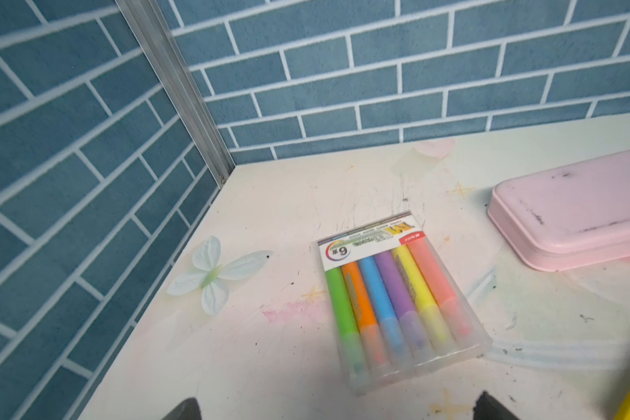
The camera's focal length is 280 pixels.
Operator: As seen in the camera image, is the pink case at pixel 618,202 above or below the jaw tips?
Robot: Above
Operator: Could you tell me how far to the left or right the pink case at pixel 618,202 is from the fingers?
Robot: Right: 21.8 cm
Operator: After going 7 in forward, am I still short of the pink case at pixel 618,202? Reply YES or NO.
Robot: NO
